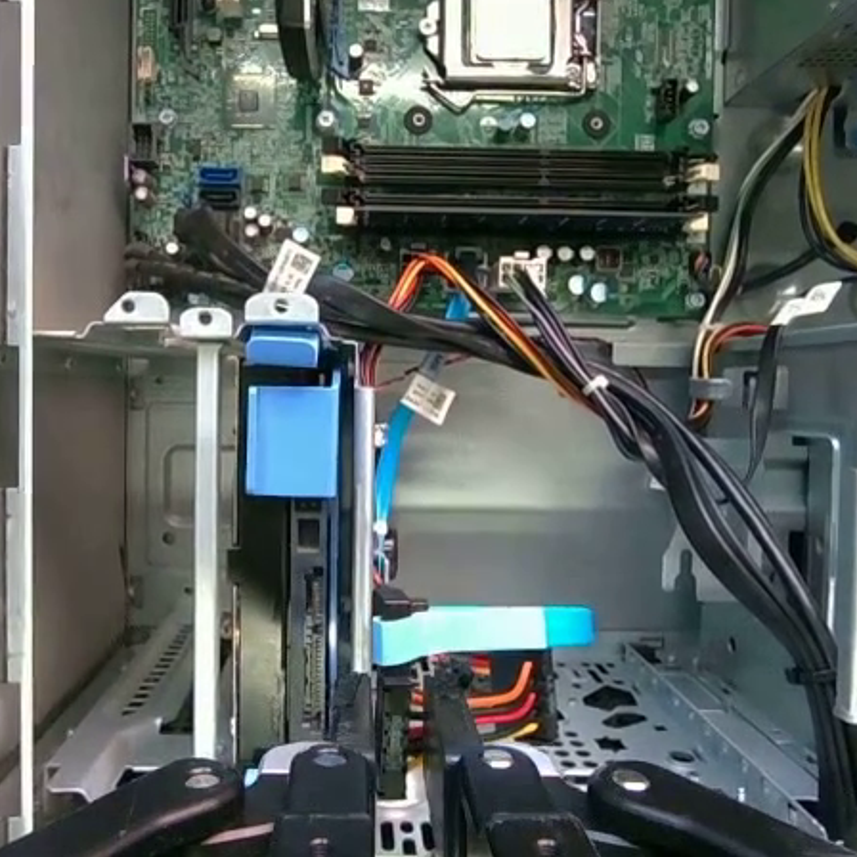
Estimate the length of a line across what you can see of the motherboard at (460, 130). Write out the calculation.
Physical size ≈ 24.3 cm
Opposite edges: (132, 130), (714, 130)
Size in the image = 714 − 132 = 582 px
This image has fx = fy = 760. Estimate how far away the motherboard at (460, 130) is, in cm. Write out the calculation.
Depth = focal length × physical size / size in the image = 760 × 24.3 / 582 = 31.7 cm
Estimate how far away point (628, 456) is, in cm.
27.3
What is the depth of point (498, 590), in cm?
34.0
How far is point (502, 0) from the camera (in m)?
0.312
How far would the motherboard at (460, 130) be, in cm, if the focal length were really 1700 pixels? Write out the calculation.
Depth = focal length × physical size / size in the image = 1700 × 24.3 / 582 = 71.0 cm
